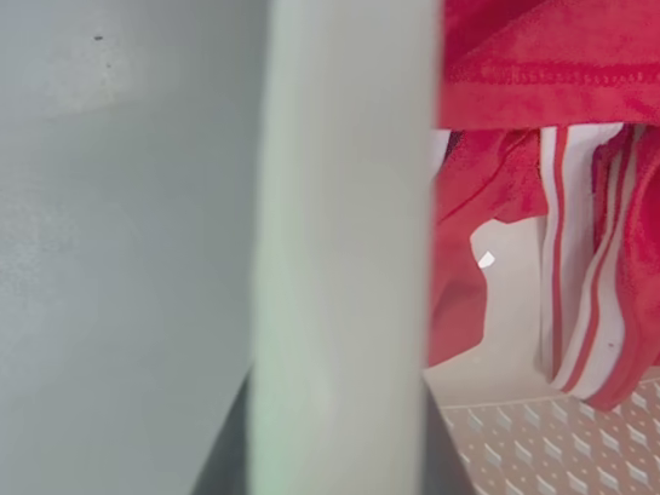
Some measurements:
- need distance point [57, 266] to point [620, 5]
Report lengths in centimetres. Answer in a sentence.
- The straight-line distance between point [57, 266] and point [620, 5] is 20.6 cm.
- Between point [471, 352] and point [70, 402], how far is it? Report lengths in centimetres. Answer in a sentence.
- The distance separating point [70, 402] and point [471, 352] is roughly 16.2 cm.
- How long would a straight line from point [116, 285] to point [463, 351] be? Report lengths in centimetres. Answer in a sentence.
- In the real scene, point [116, 285] and point [463, 351] are separated by 13.8 cm, point to point.
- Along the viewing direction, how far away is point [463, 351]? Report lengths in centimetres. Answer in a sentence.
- Looking through the camera, point [463, 351] is about 23.4 cm away.
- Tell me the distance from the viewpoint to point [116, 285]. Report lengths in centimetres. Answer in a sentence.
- Along the camera's viewing axis, point [116, 285] is 23.2 cm out.
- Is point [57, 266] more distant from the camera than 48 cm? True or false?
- False.
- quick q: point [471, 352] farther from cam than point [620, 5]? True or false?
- True.
